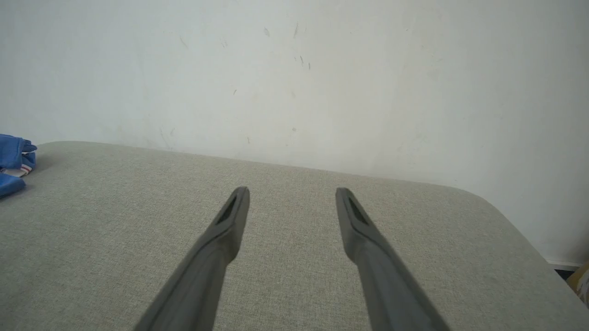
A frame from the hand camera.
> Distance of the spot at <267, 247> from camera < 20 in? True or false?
true
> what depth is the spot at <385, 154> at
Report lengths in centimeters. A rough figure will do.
Roughly 57 cm.
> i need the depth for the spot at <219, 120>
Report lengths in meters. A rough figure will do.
0.61 m.
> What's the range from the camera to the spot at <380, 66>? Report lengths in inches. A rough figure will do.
Close to 19 in.
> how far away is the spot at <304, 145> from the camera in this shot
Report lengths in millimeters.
The spot at <304, 145> sits about 598 mm away.
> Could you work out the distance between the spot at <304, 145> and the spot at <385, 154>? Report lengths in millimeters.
About 205 mm, straight-line.
